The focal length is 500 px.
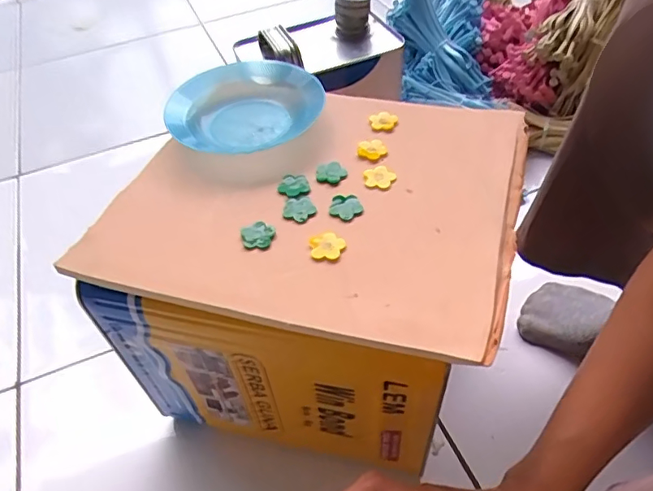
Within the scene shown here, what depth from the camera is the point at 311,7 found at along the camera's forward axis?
4.162 ft

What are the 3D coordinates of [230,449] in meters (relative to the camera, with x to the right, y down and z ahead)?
(-0.098, 0.206, 0.507)

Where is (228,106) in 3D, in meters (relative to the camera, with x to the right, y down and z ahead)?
(-0.085, -0.120, 0.432)

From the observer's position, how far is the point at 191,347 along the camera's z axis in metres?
0.361

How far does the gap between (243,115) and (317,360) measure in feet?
0.722

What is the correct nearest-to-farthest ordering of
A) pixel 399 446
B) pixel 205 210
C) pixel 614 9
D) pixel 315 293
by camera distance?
pixel 315 293 → pixel 205 210 → pixel 399 446 → pixel 614 9

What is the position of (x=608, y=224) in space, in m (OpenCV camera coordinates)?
(0.235, -0.017, 0.416)

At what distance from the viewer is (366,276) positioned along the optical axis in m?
0.312

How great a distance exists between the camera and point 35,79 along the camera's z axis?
1.072m

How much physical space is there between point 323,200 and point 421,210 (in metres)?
0.070

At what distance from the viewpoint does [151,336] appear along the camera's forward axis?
36.3 centimetres

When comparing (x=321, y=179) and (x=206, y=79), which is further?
(x=206, y=79)

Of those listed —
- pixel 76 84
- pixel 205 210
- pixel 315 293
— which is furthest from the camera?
pixel 76 84

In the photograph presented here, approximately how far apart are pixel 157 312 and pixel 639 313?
315 millimetres

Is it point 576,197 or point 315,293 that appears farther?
point 576,197

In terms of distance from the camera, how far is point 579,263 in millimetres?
442

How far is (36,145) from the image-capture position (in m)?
1.279

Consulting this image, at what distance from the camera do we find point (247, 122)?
16.62 inches

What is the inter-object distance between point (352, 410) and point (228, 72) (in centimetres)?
30.4

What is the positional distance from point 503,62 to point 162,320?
699 millimetres

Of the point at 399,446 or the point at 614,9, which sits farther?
the point at 614,9

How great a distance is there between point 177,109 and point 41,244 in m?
0.644

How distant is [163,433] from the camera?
19.79 inches
